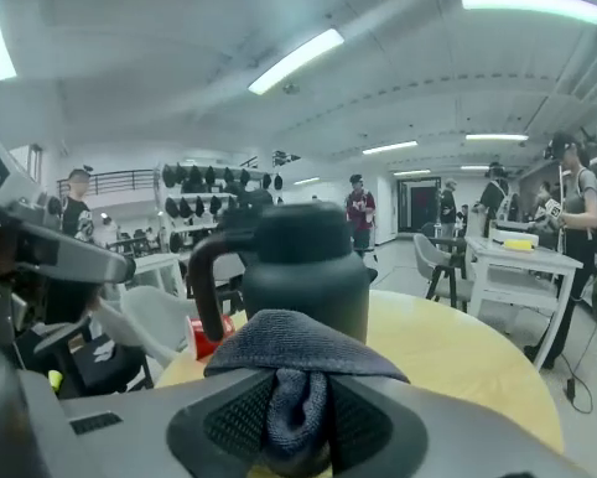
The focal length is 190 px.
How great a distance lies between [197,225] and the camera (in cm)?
241.3

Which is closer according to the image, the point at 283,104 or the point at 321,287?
the point at 321,287

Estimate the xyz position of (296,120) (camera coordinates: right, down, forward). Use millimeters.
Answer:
(-45, -2327, 3485)

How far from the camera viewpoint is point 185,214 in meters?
2.266

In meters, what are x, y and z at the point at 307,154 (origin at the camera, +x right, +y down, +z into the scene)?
(0.226, -2.163, 4.685)

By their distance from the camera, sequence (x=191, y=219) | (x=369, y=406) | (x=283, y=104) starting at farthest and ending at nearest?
(x=283, y=104)
(x=191, y=219)
(x=369, y=406)

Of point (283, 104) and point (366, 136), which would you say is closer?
point (283, 104)

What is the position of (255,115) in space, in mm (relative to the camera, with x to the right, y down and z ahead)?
(-763, -2240, 3154)

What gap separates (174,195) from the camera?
2.176m

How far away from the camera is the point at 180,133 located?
9.299 ft

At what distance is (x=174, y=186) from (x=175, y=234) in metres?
0.619

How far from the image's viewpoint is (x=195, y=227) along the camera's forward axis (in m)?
2.382

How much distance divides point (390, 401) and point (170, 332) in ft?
2.572

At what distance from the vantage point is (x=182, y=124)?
2810 mm

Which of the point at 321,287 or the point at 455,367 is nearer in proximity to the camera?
the point at 321,287

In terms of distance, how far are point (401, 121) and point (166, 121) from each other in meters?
4.311

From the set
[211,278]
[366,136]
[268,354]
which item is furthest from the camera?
[366,136]

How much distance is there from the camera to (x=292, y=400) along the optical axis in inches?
2.67

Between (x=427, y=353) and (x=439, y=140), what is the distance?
527.1cm

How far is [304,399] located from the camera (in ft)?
0.224

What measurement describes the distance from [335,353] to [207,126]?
409.0 centimetres

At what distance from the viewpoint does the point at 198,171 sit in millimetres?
2385

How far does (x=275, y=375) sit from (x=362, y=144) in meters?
5.510
